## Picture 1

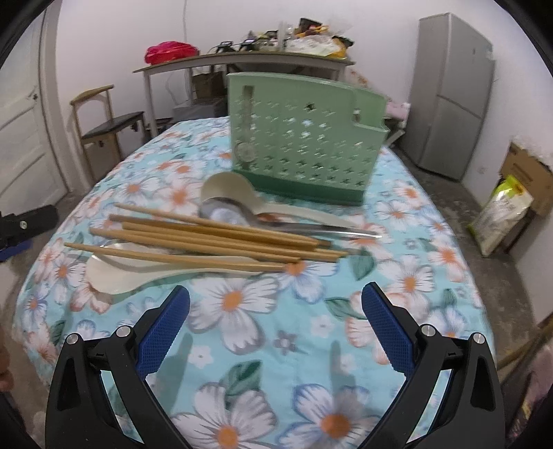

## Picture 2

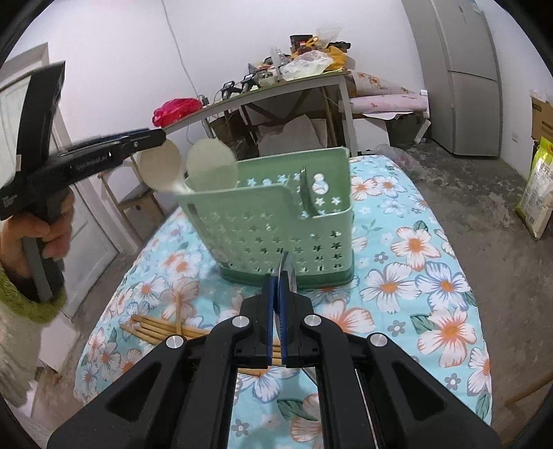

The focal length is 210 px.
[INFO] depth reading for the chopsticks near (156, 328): 0.235 meters
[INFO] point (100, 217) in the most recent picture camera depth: 1.327 meters
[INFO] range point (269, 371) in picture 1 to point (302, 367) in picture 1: 0.022 meters
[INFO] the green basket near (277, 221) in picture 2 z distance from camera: 0.189 meters
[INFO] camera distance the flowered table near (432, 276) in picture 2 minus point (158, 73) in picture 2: -1.368 meters
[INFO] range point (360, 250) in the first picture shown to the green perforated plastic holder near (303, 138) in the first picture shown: 0.129 meters
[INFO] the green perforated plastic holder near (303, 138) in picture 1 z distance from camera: 0.209 meters
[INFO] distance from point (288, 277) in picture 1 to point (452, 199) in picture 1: 1.857 meters
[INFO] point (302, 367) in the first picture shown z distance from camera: 0.119 meters
